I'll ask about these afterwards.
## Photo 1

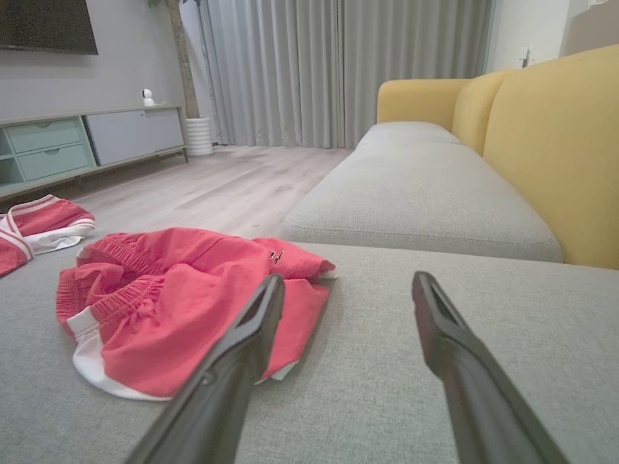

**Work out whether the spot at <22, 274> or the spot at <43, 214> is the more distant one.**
The spot at <43, 214>.

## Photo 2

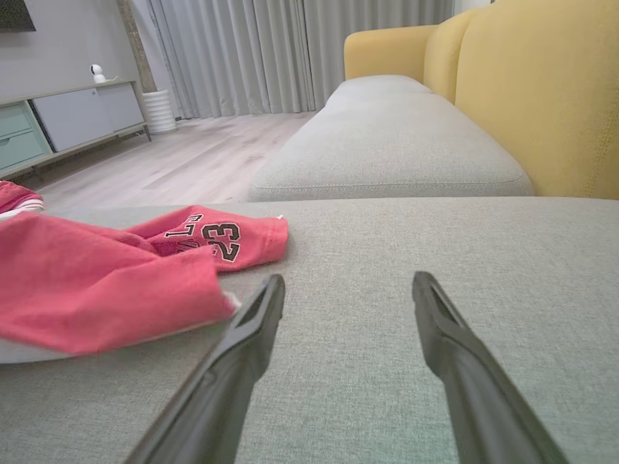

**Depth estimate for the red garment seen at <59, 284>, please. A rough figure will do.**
Approx. 23 centimetres.

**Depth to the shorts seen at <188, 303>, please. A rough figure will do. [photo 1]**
Approx. 25 centimetres.

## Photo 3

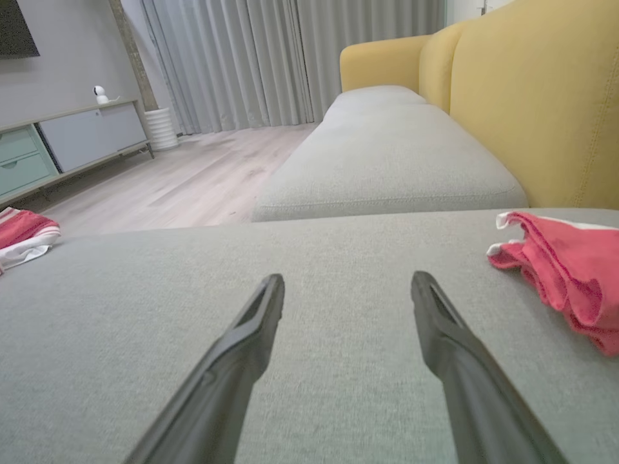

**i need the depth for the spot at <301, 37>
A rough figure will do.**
Approx. 338 centimetres.

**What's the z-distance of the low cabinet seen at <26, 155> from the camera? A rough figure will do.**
Approx. 200 centimetres.

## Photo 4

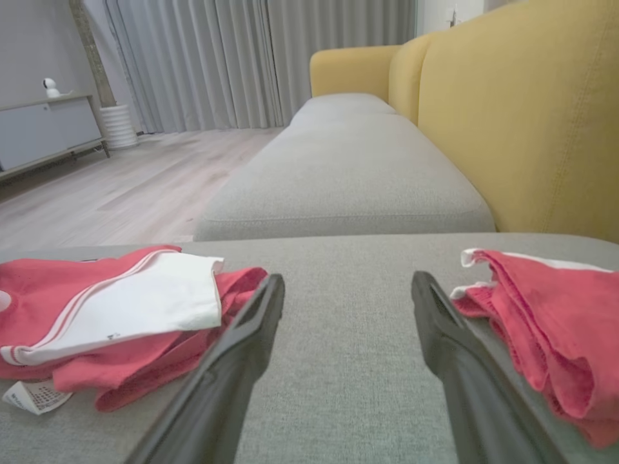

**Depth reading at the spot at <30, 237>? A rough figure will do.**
Approx. 149 centimetres.

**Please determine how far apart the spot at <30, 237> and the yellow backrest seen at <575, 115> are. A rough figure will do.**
Approx. 194 centimetres.

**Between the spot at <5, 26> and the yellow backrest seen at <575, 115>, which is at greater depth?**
The spot at <5, 26>.

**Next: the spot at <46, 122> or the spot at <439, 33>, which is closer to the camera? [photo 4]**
The spot at <439, 33>.

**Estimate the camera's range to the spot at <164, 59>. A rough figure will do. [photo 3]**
Approx. 374 centimetres.

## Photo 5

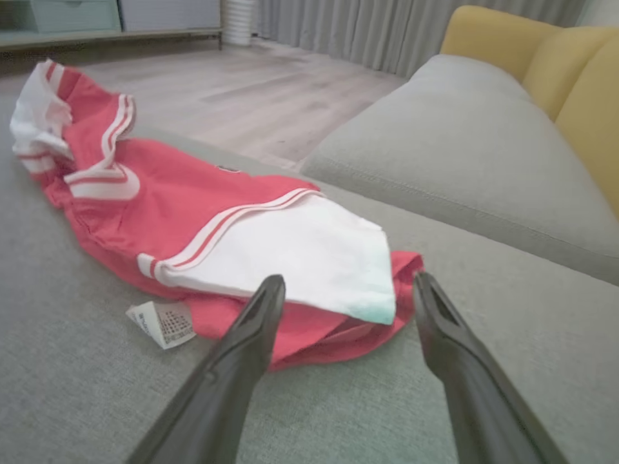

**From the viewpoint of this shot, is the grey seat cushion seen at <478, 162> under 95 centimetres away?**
Yes.

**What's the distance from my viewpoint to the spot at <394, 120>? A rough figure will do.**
Approx. 65 centimetres.

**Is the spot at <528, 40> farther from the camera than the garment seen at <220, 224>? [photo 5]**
Yes.

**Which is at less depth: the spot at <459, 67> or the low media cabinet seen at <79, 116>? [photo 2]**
The spot at <459, 67>.

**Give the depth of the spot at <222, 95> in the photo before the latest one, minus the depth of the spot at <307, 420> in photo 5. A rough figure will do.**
348 centimetres.

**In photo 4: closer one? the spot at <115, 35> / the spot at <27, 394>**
The spot at <27, 394>.

